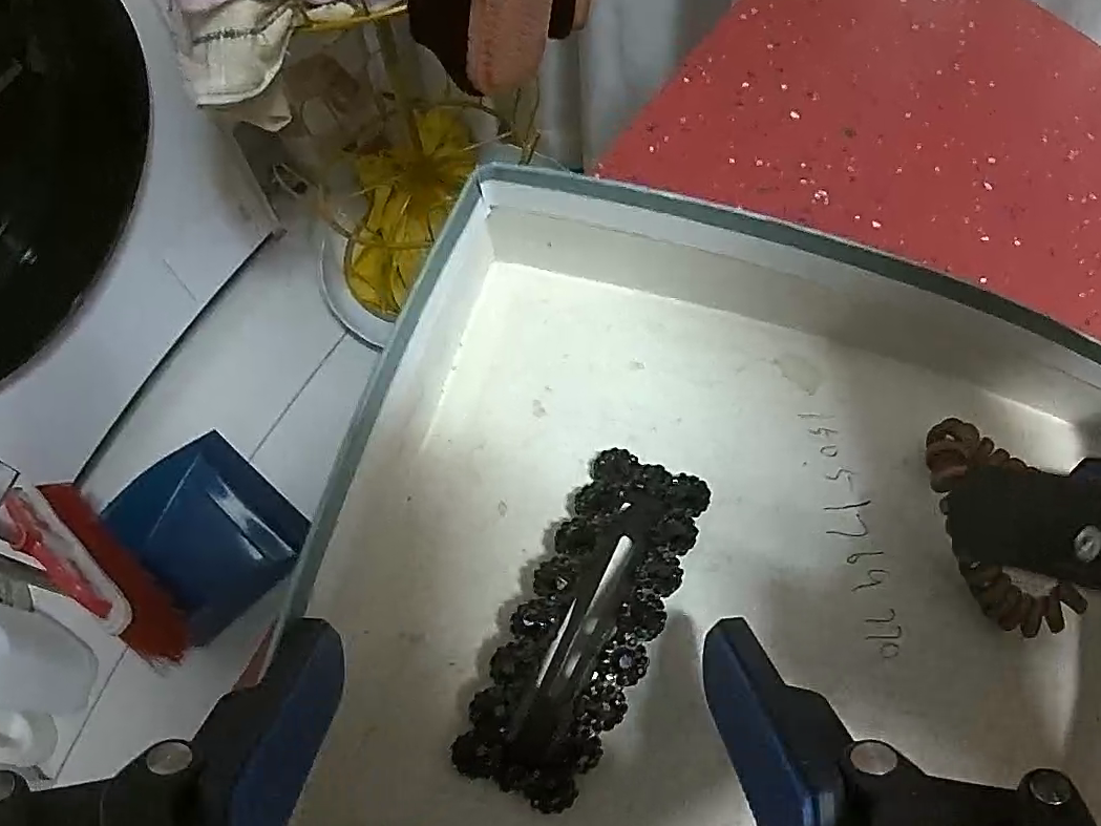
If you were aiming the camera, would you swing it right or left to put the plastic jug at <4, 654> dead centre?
left
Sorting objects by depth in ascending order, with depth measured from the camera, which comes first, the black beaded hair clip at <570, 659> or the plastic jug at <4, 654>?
the black beaded hair clip
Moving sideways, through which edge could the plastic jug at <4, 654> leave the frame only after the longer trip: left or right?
right
